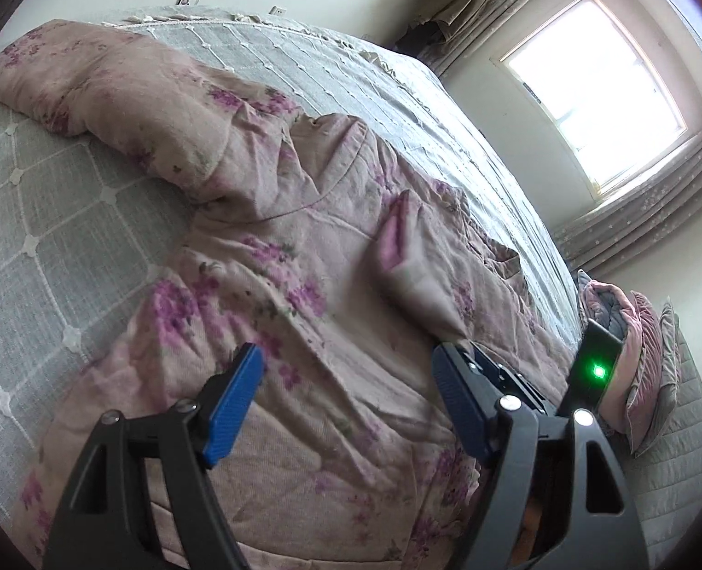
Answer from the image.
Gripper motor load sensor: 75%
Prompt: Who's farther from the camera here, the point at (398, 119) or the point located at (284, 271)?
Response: The point at (398, 119) is farther.

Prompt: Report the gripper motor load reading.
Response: 75%

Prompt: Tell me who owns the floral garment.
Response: Can't tell from the photo.

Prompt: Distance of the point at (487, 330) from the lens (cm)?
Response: That's 30.1 cm.

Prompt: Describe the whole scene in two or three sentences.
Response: A pale pink garment with purple flowers is spread out on a bed with a grey, diamond-patterned cover. Two gripper fingers with blue pads are in the foreground, and a black device with a glowing green light is on the right. Behind them are a bright window, curtains and a stack of soft, padded items.

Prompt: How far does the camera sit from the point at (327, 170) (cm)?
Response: Estimated at 22.9 cm.

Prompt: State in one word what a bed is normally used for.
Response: Sleeping

